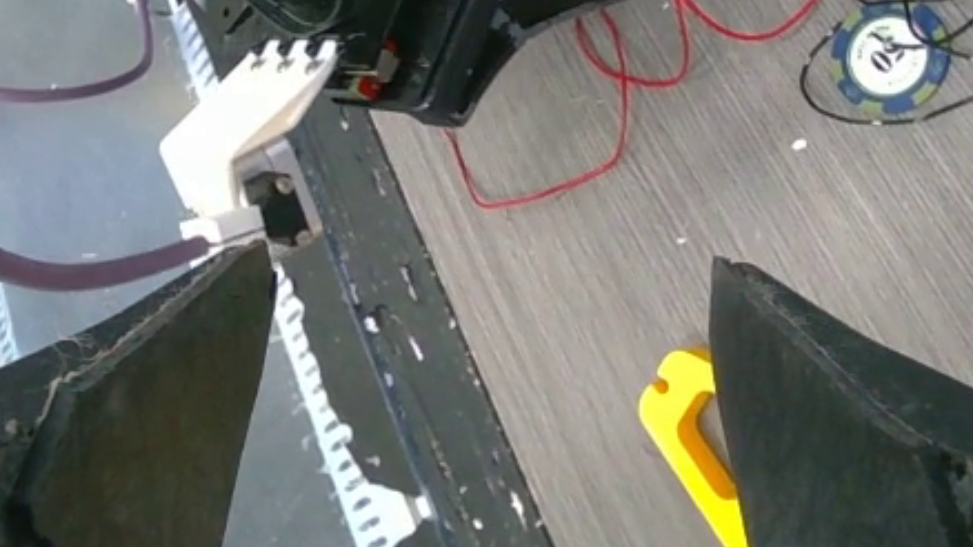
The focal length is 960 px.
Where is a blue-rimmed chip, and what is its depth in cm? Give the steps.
Position in the image: (889, 70)
Edges: (829, 58), (949, 58)
Apparent size = 949 - 829 = 120 px
Real size: about 4.0 cm
Distance from the camera = focal length * real size / apparent size = 960 * 4.0 / 120 = 32.0 cm
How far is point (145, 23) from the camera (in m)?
0.65
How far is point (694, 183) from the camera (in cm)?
38.2
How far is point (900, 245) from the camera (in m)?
0.33
